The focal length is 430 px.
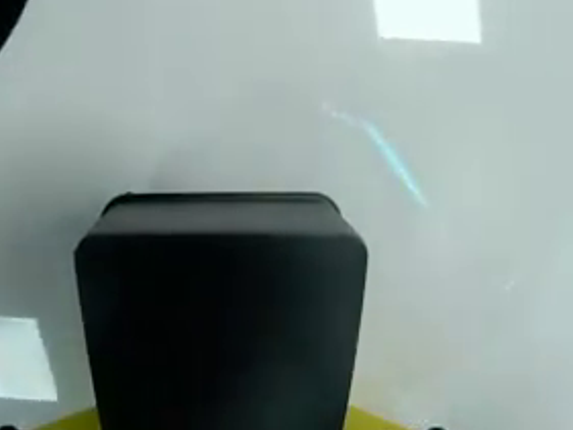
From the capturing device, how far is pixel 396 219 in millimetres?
101

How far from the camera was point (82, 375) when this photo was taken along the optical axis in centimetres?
10.3

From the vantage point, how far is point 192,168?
0.094 metres

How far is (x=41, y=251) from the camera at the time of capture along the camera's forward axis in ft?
0.310

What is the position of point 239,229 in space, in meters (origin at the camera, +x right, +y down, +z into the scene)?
(-0.008, 0.002, 0.070)

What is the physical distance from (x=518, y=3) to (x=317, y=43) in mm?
60

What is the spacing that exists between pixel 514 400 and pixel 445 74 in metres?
0.102

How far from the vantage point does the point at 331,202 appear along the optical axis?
0.096 m

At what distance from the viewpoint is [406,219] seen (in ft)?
0.332

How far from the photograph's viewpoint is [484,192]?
10.2cm

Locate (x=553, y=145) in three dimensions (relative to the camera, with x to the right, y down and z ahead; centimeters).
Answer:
(7.5, -2.0, 10.1)

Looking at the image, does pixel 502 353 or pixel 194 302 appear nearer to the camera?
pixel 194 302

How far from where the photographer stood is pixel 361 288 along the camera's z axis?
75 millimetres

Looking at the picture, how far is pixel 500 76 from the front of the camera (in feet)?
0.316

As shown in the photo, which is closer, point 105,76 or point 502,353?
point 105,76

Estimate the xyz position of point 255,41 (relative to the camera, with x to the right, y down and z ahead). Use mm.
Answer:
(-6, -38, 90)

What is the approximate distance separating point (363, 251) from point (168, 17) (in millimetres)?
65

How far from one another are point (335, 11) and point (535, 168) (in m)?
0.065

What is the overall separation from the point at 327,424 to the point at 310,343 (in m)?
0.021

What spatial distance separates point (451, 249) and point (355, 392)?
1.81 inches

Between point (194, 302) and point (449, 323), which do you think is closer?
point (194, 302)

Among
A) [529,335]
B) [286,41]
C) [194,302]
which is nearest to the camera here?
[194,302]

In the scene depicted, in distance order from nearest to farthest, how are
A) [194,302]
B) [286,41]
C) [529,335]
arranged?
1. [194,302]
2. [286,41]
3. [529,335]
